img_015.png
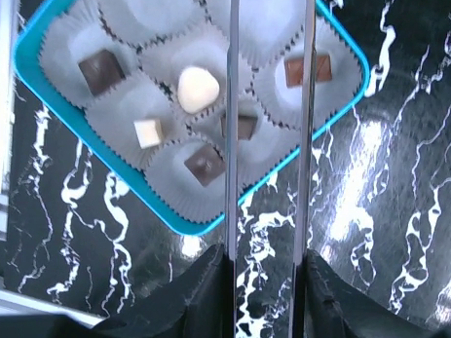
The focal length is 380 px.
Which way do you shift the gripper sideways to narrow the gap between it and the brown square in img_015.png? right
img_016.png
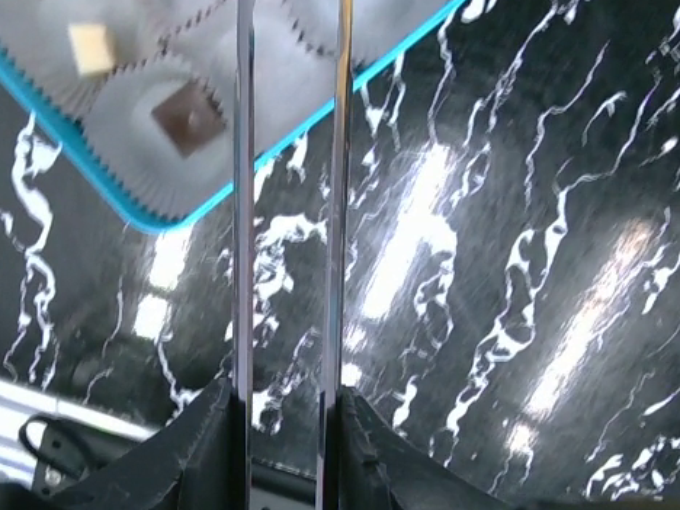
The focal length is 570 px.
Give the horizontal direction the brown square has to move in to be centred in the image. right
